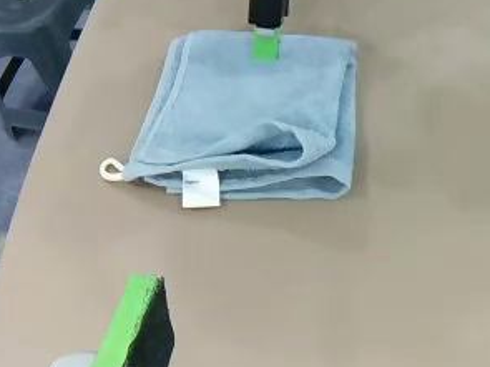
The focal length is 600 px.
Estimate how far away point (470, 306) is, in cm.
44.1
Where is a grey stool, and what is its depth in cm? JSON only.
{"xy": [40, 10], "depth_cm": 129.6}
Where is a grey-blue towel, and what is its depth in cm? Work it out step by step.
Position in the image: (251, 118)
Edge pixels: (148, 111), (355, 122)
Size in the image = sqrt((355 - 148)^2 + (122 - 111)^2) = 207 px
True size ≈ 19.4 cm
Distance from the camera = focal length * true size / size in the image = 600 * 19.4 / 207 = 56.2 cm
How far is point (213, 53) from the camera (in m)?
0.59
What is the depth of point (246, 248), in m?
0.47
